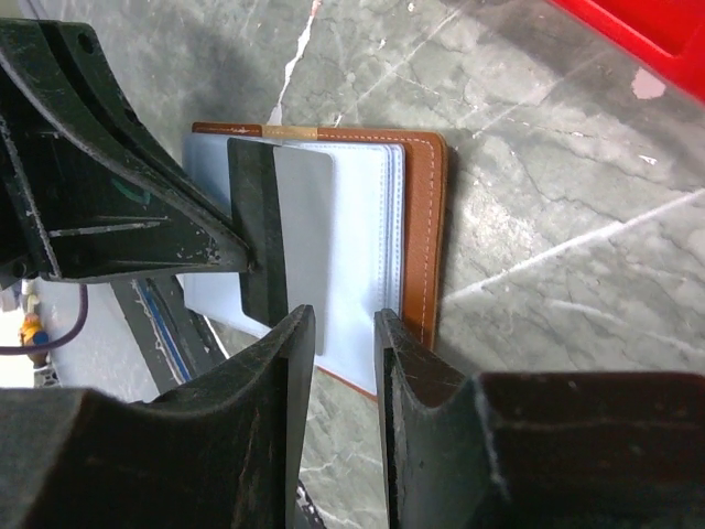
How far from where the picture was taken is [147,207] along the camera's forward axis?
0.18 metres

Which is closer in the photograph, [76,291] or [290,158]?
[290,158]

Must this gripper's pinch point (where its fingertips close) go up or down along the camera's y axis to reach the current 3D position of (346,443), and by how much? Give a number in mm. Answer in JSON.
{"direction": "down", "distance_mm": 65}

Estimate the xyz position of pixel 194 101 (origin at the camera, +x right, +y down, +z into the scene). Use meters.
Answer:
(-0.094, -0.090, 0.244)

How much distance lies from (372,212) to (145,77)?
22.6 centimetres

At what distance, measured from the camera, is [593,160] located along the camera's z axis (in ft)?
0.36

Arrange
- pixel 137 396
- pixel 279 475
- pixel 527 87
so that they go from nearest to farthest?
pixel 279 475 → pixel 527 87 → pixel 137 396

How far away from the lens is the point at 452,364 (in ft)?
0.48

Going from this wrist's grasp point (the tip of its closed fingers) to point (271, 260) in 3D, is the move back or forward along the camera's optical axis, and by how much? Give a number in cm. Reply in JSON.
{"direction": "forward", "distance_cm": 4.0}

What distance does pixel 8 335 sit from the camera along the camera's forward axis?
28.45 inches

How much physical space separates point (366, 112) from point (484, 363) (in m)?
0.10

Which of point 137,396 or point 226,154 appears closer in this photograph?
point 226,154

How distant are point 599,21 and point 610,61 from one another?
34 millimetres

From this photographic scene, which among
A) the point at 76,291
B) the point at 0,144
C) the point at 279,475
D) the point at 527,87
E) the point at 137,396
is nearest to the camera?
the point at 279,475

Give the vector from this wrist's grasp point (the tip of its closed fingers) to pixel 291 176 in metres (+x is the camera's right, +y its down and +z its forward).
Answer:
(-0.024, -0.050, 0.020)

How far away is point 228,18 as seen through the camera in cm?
20.9

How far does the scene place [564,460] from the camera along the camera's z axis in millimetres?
30

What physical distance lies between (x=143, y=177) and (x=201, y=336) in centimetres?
14.1

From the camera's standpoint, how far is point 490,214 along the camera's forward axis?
130mm

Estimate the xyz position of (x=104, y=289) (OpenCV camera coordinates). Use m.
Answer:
(-0.243, 0.026, 0.407)

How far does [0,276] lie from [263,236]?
4.04 inches

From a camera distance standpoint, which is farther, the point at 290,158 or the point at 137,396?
the point at 137,396

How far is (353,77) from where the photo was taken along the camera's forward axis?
16.0cm

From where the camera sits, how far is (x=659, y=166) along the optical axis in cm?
9.9

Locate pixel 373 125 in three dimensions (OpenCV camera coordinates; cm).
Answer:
(0.5, -4.9, 15.6)

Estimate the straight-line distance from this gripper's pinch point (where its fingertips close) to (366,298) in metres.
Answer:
0.01
